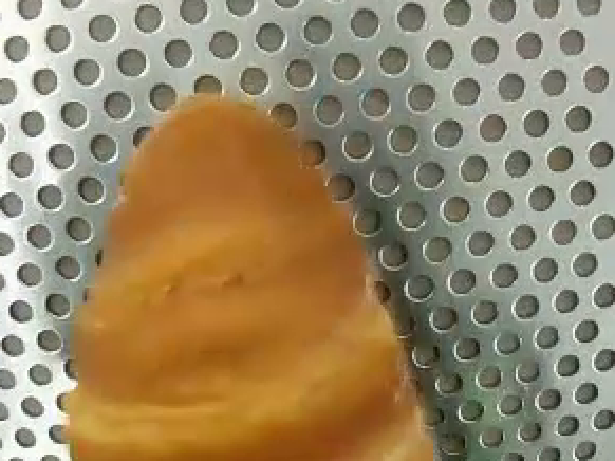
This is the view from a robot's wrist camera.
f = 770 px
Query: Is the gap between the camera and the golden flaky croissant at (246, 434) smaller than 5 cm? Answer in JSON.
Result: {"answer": false}
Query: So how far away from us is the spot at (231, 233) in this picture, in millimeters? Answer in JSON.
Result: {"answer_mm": 108}
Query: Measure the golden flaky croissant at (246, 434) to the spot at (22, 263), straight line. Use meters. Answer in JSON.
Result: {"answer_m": 0.062}
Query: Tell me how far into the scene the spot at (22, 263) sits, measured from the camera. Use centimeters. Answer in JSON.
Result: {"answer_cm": 14.0}
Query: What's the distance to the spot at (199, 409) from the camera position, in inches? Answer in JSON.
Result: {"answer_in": 4.2}
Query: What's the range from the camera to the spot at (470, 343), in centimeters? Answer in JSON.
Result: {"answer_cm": 14.5}
